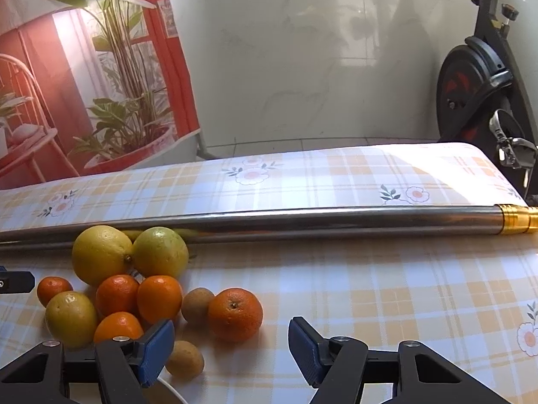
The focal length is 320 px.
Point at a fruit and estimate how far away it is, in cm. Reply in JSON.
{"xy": [101, 253], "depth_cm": 24.7}
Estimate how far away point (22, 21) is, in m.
0.564
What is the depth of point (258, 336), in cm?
22.1
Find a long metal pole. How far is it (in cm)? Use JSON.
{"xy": [501, 218], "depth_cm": 21.5}
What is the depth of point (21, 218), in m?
0.408
